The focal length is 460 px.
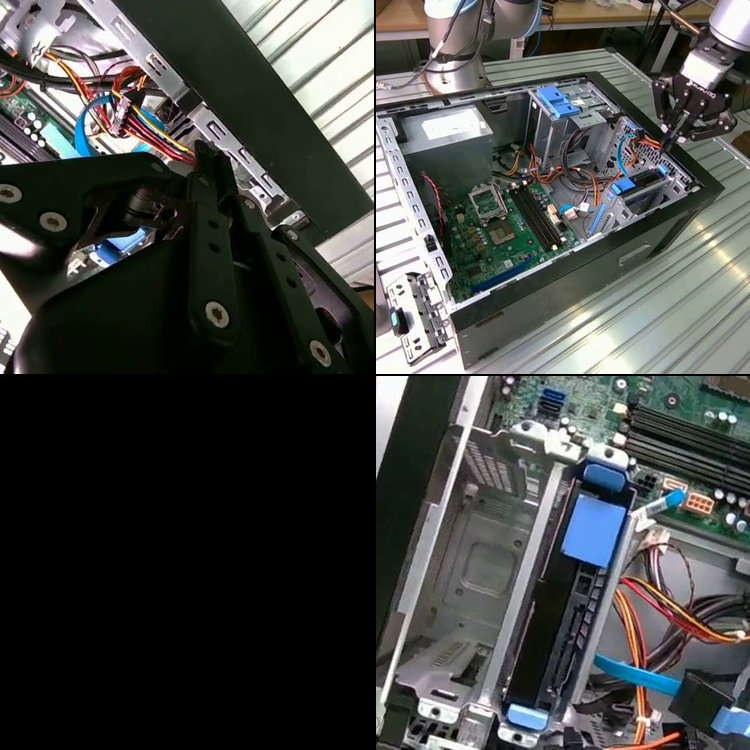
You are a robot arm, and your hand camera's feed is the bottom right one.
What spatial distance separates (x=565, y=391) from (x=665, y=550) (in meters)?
0.135

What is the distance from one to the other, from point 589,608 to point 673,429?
18.7 cm

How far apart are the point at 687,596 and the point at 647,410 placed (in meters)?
0.139

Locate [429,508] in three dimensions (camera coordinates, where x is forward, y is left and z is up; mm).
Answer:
(178, 52, 21)

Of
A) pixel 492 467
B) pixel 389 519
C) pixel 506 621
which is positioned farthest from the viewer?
pixel 492 467

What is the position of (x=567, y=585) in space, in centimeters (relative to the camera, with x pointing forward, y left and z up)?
(19.5, -0.2, -1.0)

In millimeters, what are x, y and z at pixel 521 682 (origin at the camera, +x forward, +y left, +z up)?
(193, 18, -52)

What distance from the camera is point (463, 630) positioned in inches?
13.33

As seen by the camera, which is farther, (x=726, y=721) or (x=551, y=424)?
(x=551, y=424)

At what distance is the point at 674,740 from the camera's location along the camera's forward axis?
177 mm

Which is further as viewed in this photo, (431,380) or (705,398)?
(705,398)

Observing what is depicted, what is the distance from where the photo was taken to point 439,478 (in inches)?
7.07

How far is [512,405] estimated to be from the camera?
332 millimetres

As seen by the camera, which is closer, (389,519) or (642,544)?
(389,519)

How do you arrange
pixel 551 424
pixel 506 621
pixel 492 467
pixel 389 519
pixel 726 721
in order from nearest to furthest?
pixel 726 721 < pixel 389 519 < pixel 506 621 < pixel 492 467 < pixel 551 424

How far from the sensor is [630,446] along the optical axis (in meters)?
0.331

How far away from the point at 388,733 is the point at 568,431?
234 mm

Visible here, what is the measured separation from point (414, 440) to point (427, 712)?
109 mm

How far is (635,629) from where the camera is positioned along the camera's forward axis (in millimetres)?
277

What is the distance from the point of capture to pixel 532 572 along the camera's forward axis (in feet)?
0.652

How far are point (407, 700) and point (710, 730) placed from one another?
4.43 inches

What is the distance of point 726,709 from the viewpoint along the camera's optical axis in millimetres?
137

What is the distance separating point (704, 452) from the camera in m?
0.336
